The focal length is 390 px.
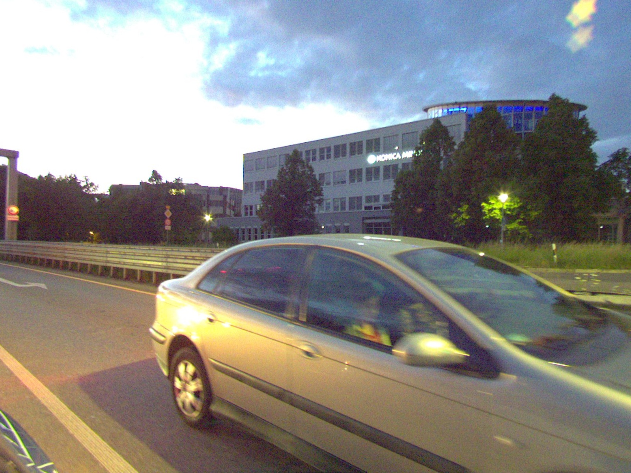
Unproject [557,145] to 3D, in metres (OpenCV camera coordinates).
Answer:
(17.27, -6.31, 27.56)

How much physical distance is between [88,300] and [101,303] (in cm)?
69

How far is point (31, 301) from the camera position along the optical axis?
929 cm

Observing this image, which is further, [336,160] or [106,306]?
[336,160]

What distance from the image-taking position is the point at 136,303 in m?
8.89

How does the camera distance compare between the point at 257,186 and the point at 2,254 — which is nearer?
the point at 2,254

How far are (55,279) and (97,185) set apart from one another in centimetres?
6190

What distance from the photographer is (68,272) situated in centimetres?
1631

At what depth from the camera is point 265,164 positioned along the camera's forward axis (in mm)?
63303

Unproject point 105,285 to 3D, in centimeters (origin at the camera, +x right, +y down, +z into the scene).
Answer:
(-636, 143, 1214)

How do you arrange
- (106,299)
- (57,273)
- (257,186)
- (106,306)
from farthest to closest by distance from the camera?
(257,186), (57,273), (106,299), (106,306)

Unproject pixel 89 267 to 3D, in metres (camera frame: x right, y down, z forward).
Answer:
(-8.76, 1.16, 15.52)

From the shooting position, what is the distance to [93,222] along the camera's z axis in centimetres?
5623

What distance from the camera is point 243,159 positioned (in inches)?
2614

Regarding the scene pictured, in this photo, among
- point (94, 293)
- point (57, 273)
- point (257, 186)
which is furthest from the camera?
point (257, 186)

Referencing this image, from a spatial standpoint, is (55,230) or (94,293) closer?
(94,293)

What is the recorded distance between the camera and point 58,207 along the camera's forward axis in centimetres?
5169

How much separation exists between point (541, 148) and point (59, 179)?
190 ft

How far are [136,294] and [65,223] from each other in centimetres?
4975

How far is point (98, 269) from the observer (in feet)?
52.0

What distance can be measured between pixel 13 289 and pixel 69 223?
46.8 m

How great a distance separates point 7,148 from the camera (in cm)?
2558

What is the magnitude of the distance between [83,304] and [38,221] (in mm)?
54299
